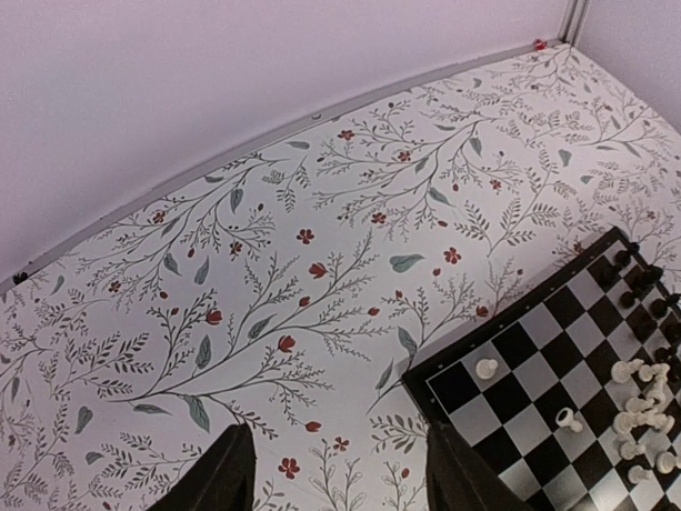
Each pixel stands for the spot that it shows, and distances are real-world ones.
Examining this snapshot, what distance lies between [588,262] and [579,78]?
14.55 inches

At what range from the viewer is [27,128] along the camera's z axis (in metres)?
0.28

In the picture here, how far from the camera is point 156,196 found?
0.41 meters

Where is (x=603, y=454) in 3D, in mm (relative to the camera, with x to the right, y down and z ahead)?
(215, 163, 228)

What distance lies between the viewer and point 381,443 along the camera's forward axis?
0.27 metres

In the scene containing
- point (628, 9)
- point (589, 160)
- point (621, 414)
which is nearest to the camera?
point (621, 414)

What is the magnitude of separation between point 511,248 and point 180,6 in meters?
0.40

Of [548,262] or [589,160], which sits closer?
[548,262]

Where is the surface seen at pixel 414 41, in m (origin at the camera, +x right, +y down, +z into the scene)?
(0.103, -0.294, 0.459)

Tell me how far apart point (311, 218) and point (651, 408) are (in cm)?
37.3

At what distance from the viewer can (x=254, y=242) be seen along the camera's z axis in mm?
368

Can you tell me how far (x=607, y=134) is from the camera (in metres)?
0.42

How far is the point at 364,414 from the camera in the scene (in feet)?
0.93

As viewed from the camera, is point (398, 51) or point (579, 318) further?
point (398, 51)

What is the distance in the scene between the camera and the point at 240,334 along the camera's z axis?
0.32 meters

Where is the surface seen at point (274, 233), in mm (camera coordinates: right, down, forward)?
(-65, -21, 371)

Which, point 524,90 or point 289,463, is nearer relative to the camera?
point 289,463

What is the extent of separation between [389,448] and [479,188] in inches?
10.76

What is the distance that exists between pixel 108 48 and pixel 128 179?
17.1 cm

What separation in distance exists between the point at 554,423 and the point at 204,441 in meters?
0.29

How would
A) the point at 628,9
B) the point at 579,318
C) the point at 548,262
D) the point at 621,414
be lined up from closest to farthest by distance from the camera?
the point at 621,414 < the point at 579,318 < the point at 548,262 < the point at 628,9

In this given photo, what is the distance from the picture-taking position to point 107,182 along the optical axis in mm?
390

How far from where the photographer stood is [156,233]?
0.38 meters
